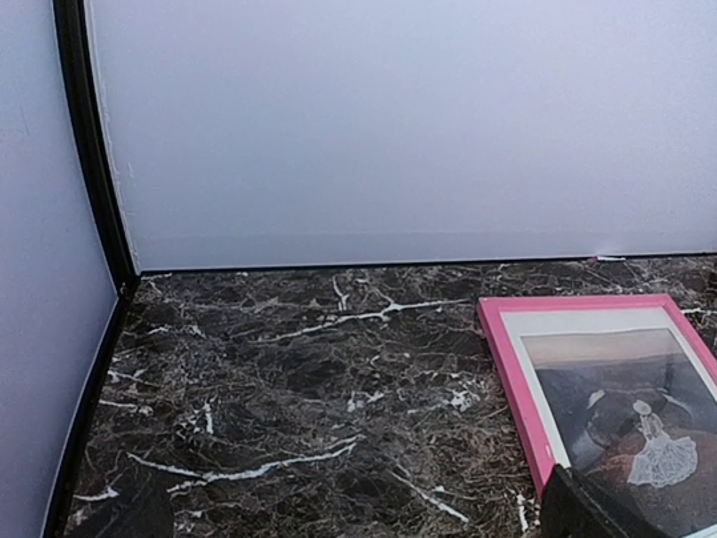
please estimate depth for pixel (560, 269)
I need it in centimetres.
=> 68.1cm.
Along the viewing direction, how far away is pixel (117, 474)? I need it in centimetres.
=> 36.8cm.
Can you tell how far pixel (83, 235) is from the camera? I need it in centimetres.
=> 52.8cm.
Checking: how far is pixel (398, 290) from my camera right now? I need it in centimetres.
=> 61.9cm.
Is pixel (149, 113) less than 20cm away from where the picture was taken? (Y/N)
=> N.
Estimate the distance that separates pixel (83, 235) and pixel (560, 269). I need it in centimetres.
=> 70.6cm.
